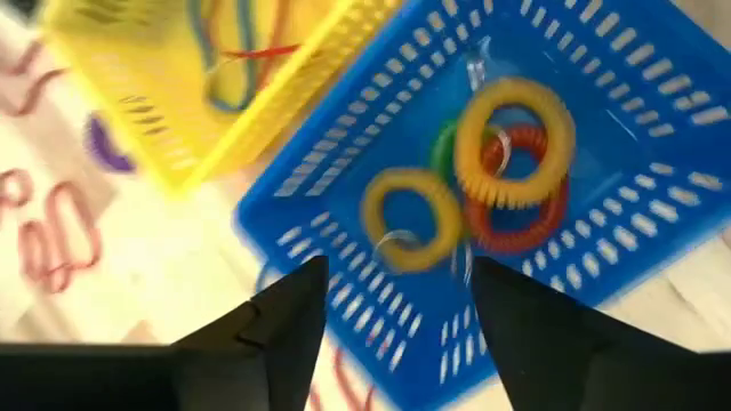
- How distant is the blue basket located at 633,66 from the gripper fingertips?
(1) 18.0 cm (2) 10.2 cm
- 2
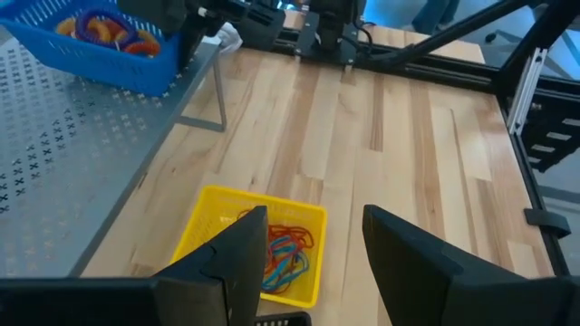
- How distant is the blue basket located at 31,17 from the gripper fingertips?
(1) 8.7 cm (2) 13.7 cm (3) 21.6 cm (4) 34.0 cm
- 4
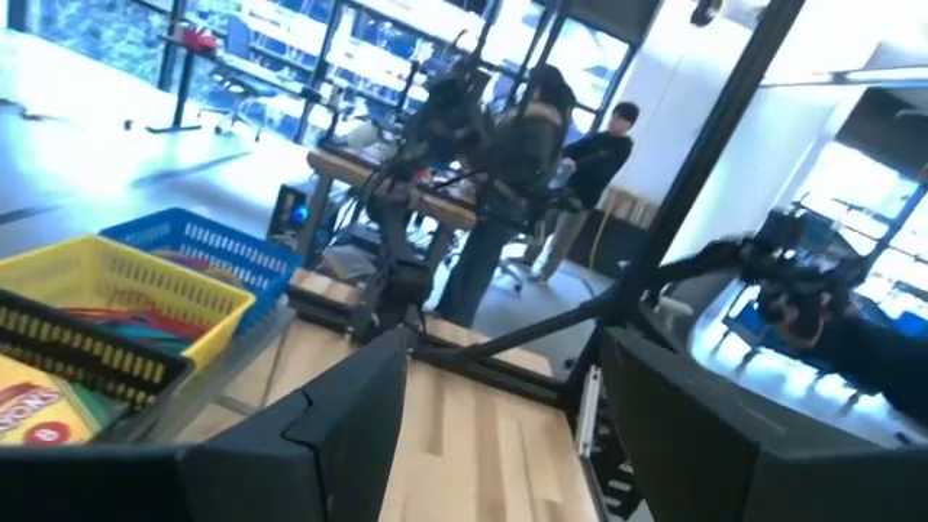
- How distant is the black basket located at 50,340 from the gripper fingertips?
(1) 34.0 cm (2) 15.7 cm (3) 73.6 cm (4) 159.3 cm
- 1
